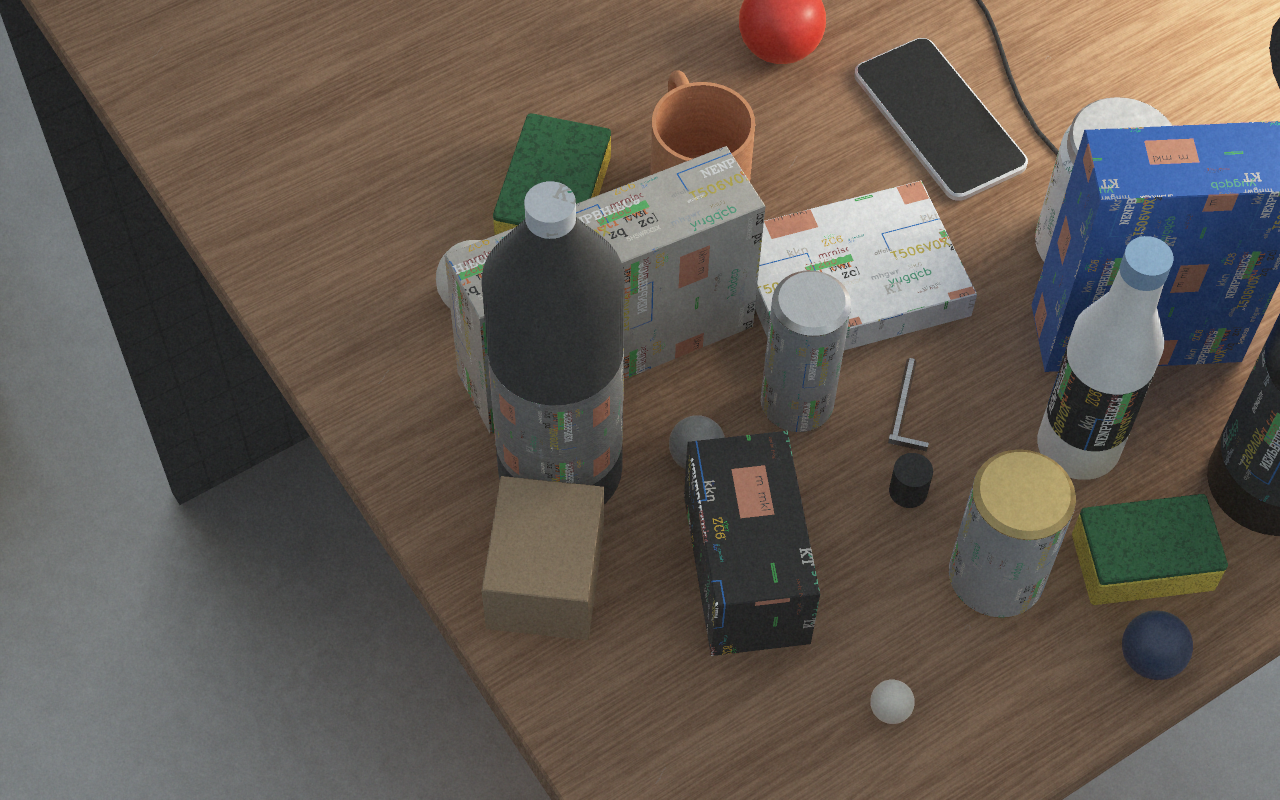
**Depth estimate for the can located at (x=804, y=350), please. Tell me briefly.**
About 1.43 m from the camera.

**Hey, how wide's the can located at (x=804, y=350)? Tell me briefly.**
I'd say 0.05 m.

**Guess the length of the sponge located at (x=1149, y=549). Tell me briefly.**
Around 0.10 m, longest side.

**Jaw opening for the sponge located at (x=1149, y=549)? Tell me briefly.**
Best guess: 0.07 m.

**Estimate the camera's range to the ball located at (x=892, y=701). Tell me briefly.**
The depth is 1.39 m.

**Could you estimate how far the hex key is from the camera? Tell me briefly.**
The depth is 1.53 m.

